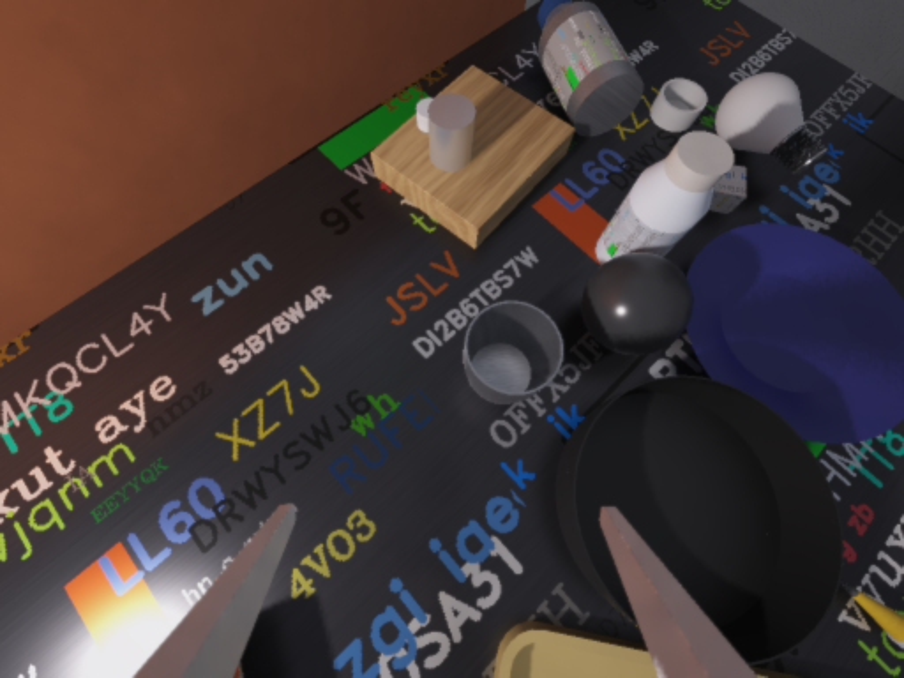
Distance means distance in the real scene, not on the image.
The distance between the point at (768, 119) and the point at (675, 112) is 6.5 cm.
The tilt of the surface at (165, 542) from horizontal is 0°.
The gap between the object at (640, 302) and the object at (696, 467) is 1.8 cm.
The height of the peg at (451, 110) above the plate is 3.8 cm.
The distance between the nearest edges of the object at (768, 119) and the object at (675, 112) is 1.0 cm.
